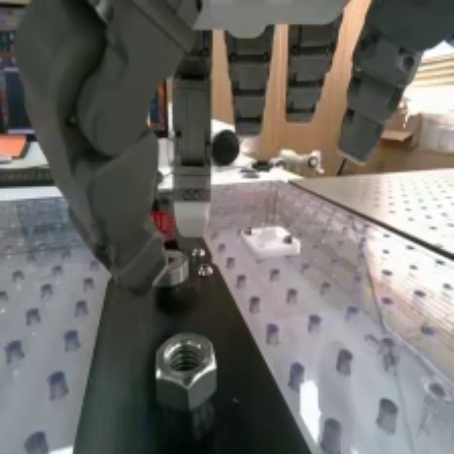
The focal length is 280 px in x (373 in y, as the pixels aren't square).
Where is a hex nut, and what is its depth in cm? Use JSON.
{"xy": [189, 380], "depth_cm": 7.9}
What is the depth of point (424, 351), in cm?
12.7
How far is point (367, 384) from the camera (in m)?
0.112
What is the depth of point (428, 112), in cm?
245.1
